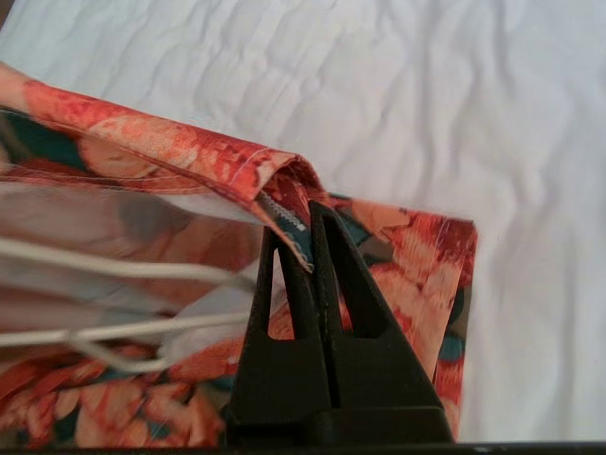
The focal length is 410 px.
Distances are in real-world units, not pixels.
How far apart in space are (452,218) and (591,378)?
0.357ft

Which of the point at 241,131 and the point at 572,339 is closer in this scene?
the point at 572,339

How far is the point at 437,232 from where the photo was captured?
0.867ft

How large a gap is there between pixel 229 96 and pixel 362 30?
5.04 inches

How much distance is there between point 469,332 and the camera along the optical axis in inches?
9.89

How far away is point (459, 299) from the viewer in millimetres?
251

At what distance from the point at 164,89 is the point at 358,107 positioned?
21.9 cm

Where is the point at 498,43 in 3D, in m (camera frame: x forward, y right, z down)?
(0.270, 0.125, -0.118)

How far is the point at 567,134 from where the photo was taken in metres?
0.242

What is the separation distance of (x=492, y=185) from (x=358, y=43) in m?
0.150

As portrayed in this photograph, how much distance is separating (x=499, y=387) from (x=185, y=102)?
0.350m

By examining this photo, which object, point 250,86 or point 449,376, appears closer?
point 449,376

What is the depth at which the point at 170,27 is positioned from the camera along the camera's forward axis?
0.429 meters

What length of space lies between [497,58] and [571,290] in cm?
14.9

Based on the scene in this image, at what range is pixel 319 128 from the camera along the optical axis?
0.318 metres

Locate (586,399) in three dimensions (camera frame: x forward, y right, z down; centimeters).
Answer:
(21.8, 14.4, 8.8)

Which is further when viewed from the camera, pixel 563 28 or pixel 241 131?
pixel 241 131

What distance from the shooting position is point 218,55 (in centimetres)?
38.4

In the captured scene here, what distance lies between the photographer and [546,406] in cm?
22.5

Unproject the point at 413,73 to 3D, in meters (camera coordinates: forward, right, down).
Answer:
(0.292, 0.077, -0.108)

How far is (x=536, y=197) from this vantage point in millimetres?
243
